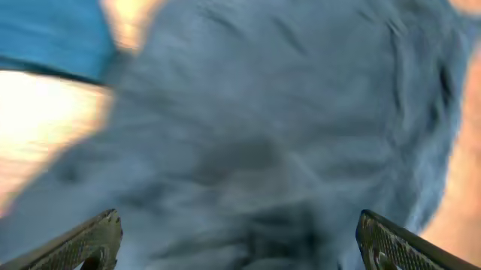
To get rid of the part of the navy fabric at (57,43) with a single half-width crop, which side should I cut away, right or left?
[a] right
[b] left
[b] left
Taking x to grow rightward, would the offset dx = x_object - x_centre for the navy fabric at (57,43) be negative or positive?
[a] positive
[b] negative
[b] negative
